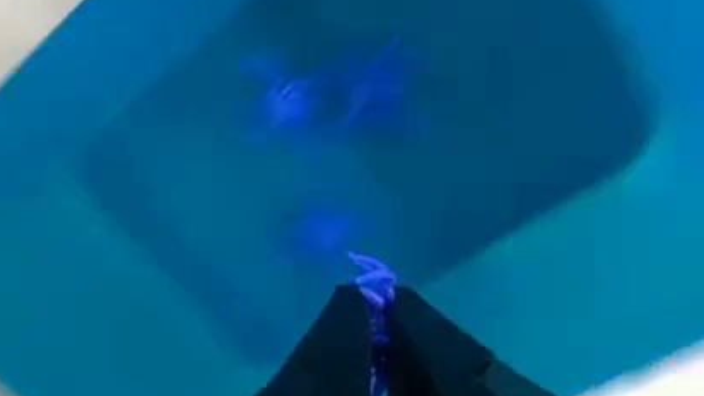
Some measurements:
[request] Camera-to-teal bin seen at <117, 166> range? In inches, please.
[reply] 7.1
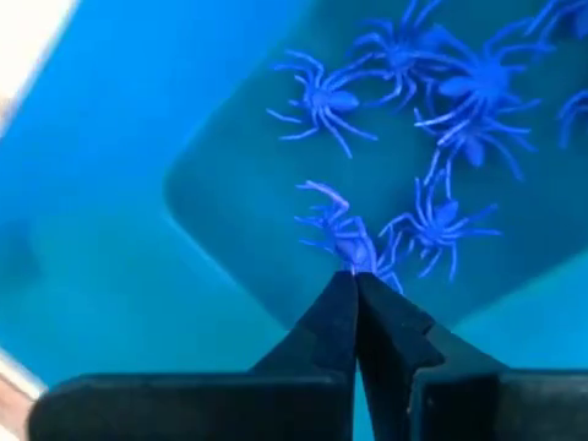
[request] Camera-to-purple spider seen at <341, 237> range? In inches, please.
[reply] 5.1
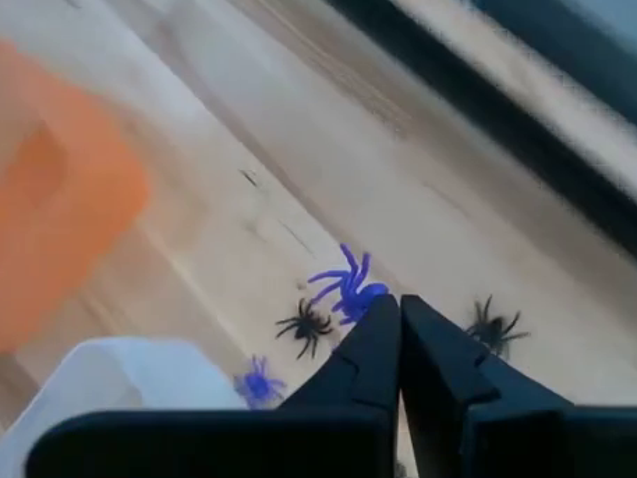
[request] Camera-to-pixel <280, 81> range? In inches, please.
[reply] 10.7
